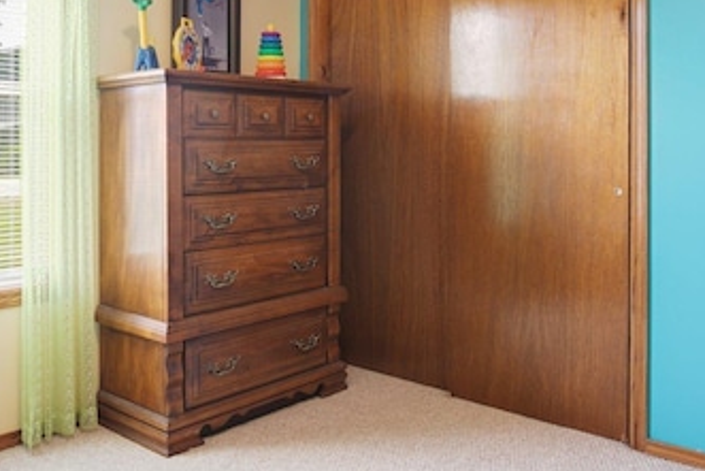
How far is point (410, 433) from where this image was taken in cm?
287

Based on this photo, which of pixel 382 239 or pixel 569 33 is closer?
pixel 569 33

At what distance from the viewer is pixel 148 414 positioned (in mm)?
2667

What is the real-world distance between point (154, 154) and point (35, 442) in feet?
3.69

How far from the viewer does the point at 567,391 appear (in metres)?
2.96

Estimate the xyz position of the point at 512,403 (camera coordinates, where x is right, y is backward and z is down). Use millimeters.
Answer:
(648, -3131, 680)

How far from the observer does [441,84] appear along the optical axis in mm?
3274

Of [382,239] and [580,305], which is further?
[382,239]

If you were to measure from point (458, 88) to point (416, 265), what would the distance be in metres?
0.84

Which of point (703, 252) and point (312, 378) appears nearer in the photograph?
point (703, 252)

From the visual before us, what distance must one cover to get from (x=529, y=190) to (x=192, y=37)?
1.53 metres

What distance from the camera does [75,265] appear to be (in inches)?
108

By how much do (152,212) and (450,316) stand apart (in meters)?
1.42

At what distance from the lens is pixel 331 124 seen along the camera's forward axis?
317 centimetres

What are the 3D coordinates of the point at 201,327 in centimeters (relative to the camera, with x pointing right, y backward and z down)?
(-56, -267, 33)

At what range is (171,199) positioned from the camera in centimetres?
256

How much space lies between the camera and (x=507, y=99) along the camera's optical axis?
3019 mm

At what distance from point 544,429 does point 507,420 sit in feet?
0.47

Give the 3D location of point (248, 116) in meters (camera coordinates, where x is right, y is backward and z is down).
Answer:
(-0.41, -2.80, -0.47)

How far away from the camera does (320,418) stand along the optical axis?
2984 mm

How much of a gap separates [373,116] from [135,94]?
4.17 ft
